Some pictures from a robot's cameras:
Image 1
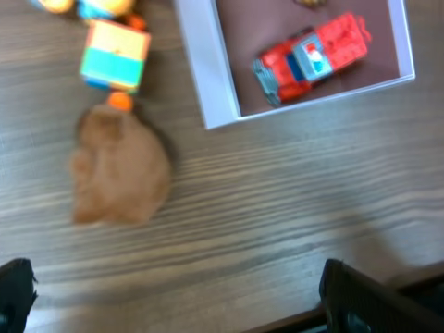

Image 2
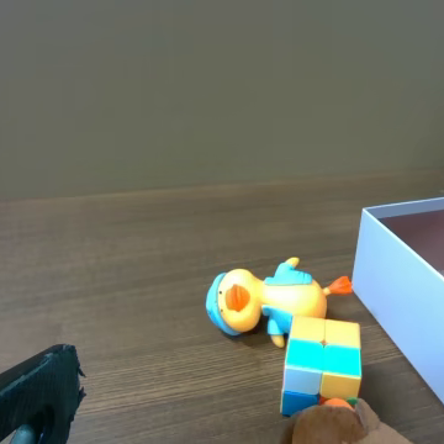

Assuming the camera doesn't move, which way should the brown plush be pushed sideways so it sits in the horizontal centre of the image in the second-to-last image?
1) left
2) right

2

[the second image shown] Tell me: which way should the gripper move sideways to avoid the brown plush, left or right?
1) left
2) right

1

